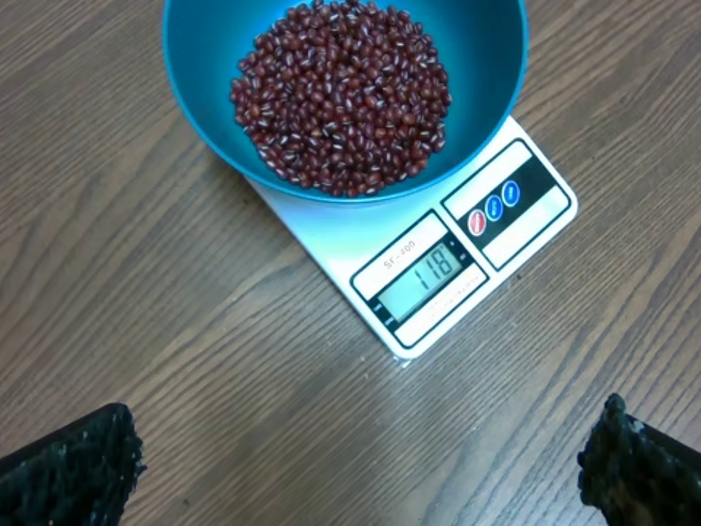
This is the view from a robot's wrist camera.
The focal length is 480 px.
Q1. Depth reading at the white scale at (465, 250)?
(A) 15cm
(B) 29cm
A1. (B)

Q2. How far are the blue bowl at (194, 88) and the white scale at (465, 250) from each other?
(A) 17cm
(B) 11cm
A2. (A)

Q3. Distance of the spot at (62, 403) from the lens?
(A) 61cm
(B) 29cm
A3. (B)

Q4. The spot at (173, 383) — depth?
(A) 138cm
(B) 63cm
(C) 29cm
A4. (C)

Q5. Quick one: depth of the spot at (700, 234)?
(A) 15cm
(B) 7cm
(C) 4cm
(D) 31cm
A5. (D)

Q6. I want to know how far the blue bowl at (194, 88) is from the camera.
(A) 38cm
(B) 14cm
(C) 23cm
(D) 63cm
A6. (C)

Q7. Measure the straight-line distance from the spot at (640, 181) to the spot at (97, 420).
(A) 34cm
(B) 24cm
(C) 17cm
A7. (A)

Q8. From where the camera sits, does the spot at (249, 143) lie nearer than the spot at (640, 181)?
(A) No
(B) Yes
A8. (B)

